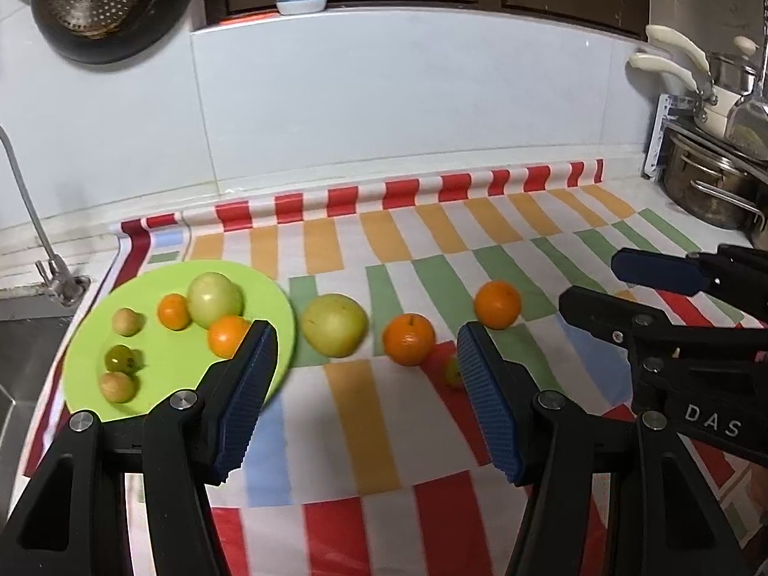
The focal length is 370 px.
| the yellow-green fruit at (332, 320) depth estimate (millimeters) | 263 |
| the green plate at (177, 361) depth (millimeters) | 270 |
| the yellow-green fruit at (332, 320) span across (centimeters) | 5 |
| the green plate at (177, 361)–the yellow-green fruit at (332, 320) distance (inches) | 6 |
